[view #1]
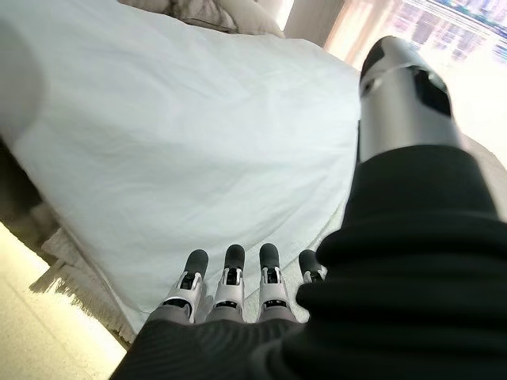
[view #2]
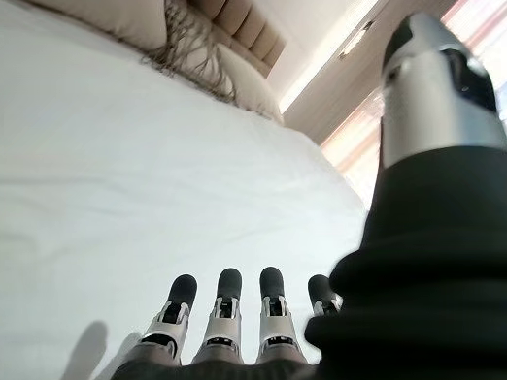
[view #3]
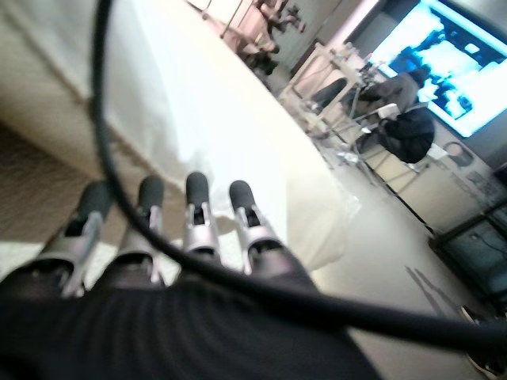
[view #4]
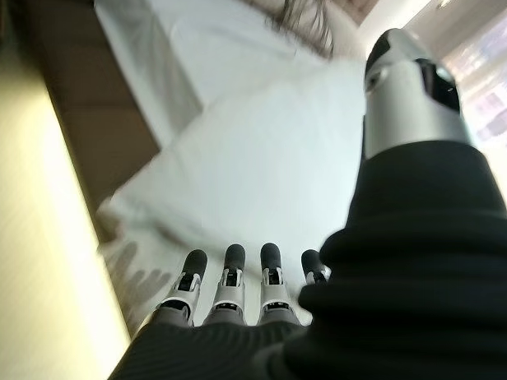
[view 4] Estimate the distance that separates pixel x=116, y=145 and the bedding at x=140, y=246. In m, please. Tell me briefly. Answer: The vector from pixel x=116, y=145 to the bedding at x=140, y=246 has a length of 0.24 meters.
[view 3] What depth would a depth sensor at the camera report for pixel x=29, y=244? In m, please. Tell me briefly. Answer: Along the camera's viewing axis, pixel x=29, y=244 is 0.18 meters out.
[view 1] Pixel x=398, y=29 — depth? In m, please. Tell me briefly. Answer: The estimated depth of pixel x=398, y=29 from the camera is 2.26 meters.
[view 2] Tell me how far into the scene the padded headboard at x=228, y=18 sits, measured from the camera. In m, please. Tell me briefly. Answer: The z-distance from the camera to the padded headboard at x=228, y=18 is 1.51 meters.
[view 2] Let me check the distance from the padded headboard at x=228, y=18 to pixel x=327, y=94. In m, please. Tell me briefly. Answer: The distance of the padded headboard at x=228, y=18 from pixel x=327, y=94 is about 1.45 meters.
